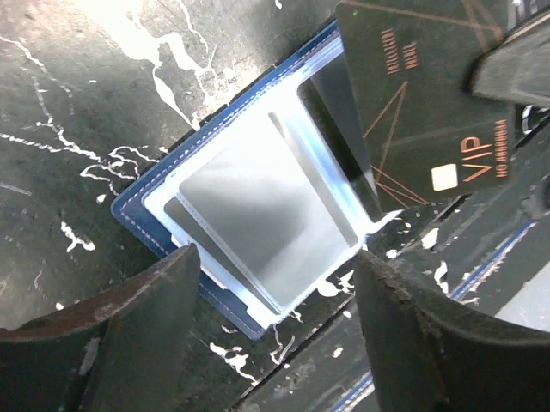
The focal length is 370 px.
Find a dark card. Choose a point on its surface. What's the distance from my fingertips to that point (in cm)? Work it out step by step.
Where the fingertips would meet: pixel (273, 253), depth ≈ 14.9 cm
Dark card: pixel (436, 129), depth ≈ 13.7 cm
Forward = object depth - fingertip depth = 13.7 - 14.9 = -1.2 cm
Right of the fingertips ≈ 6.1 cm
Down from the fingertips ≈ -4.8 cm
Total distance = √(forward² + right² + down²) = √((-1.2)² + 6.1² + (-4.8)²) = 7.9 cm
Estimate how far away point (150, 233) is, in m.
0.157
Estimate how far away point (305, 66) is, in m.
0.155
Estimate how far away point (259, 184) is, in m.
0.163
